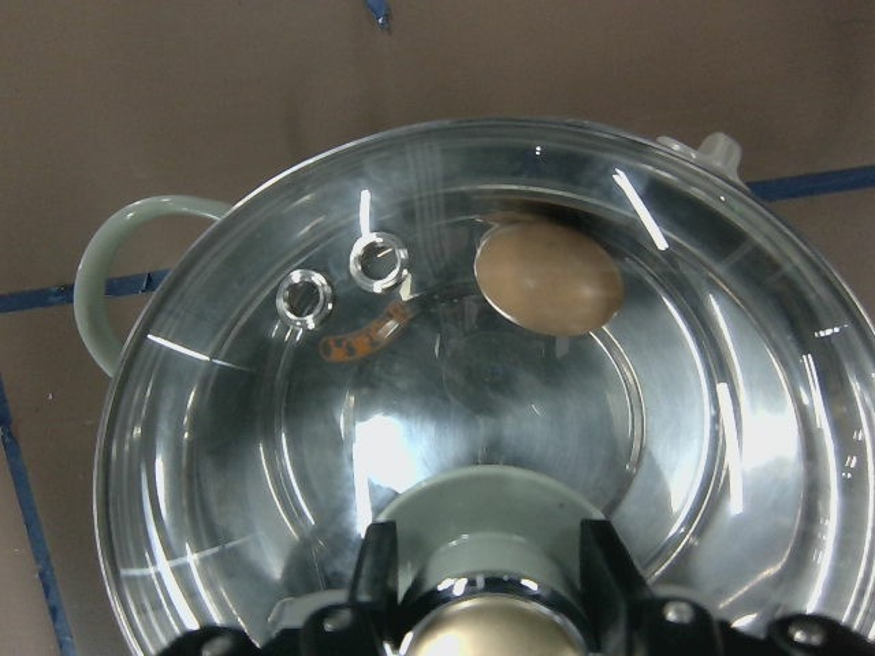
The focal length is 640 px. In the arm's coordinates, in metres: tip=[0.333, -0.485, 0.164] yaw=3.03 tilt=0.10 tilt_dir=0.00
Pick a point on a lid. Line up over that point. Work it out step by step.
Lid: pixel (397, 320)
Spot straight below the gripper: (487, 556)
Error right in the image ≈ -0.041 m
Error up in the image ≈ 0.048 m
Image right, in the arm's axes = (cos(yaw), sin(yaw)) = (cos(3.03), sin(3.03)) = (-0.994, 0.111)
Image up, in the arm's axes = (-sin(yaw), cos(yaw)) = (-0.111, -0.994)
Move = error right × image right + error up × image up = -0.041 × (-0.994, 0.111) + 0.048 × (-0.111, -0.994) = (0.035, -0.052) m
New position = tip + move = (0.333, -0.485) + (0.035, -0.052) = (0.368, -0.537) m
Length of the move = √(0.035² + (-0.052)²) = 0.063 m
Lined up to begin with (within 0.02 m)? 0.063 ≥ 0.02, so no
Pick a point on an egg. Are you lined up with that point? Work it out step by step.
Egg: pixel (542, 272)
Spot straight below the gripper: (487, 556)
Error right in the image ≈ 0.019 m
Error up in the image ≈ 0.067 m
Image right, in the arm's axes = (cos(yaw), sin(yaw)) = (cos(3.03), sin(3.03)) = (-0.994, 0.111)
Image up, in the arm's axes = (-sin(yaw), cos(yaw)) = (-0.111, -0.994)
Move = error right × image right + error up × image up = 0.019 × (-0.994, 0.111) + 0.067 × (-0.111, -0.994) = (-0.026, -0.064) m
New position = tip + move = (0.333, -0.485) + (-0.026, -0.064) = (0.307, -0.549) m
Length of the move = √((-0.026)² + (-0.064)²) = 0.069 m
Lined up (within 0.02 m)? 0.069 ≥ 0.02, so no
